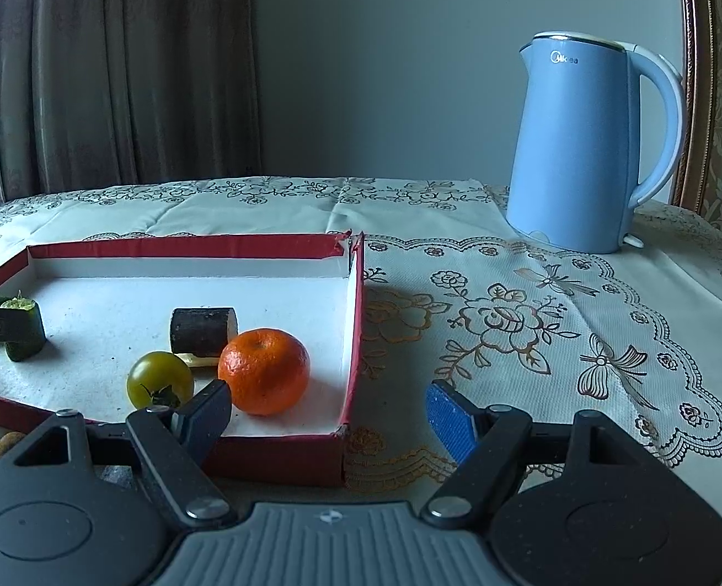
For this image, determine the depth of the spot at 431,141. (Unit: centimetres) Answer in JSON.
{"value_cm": 107.9}
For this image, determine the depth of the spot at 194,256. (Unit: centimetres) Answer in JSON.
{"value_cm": 31.2}
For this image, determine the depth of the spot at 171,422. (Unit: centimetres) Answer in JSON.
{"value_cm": 9.1}
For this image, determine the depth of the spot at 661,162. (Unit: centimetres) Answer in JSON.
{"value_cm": 33.3}
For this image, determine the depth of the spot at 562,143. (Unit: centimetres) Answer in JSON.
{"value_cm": 37.4}
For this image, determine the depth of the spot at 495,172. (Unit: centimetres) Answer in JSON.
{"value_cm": 104.0}
